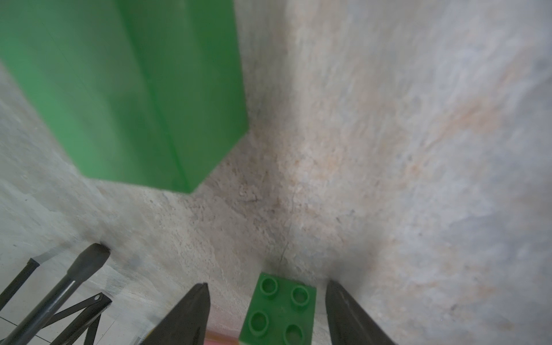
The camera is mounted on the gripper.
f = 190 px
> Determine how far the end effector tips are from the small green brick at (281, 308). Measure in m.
0.011
